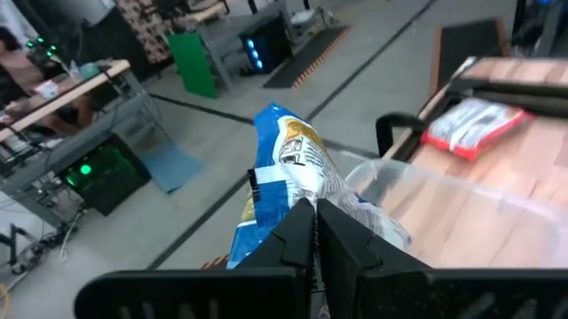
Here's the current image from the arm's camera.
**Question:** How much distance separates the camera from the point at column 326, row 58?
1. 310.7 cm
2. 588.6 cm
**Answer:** 1

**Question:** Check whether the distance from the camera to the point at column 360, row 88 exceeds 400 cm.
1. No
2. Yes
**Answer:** 1

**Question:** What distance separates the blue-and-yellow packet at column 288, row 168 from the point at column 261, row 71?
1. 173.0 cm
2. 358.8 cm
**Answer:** 2

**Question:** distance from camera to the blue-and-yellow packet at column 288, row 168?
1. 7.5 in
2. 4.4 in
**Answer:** 2

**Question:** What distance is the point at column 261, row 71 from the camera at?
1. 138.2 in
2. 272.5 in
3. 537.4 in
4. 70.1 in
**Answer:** 1

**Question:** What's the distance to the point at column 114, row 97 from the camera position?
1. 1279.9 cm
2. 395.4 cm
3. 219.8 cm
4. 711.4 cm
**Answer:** 3

